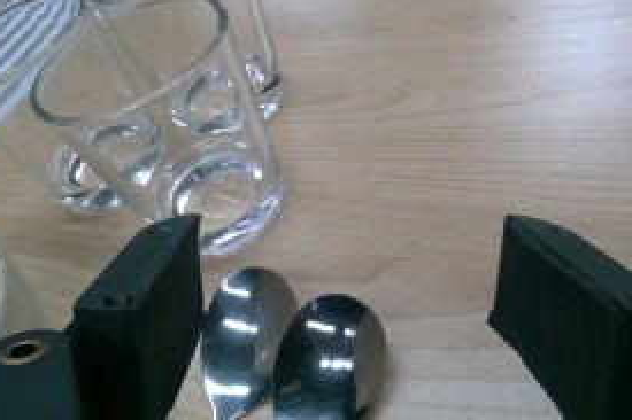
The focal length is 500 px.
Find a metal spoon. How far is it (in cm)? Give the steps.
Pixel: (329, 372)
Edge pixels: (273, 391), (376, 398)
Apparent size = √((376 − 273)² + (398 − 391)²) = 103 px
True size ≈ 3.2 cm
Distance from the camera = focal length × true size ÷ apparent size = 500 × 3.2 ÷ 103 = 15.5 cm
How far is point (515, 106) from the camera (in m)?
0.223
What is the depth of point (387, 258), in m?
0.192
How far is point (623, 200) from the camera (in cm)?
18.0
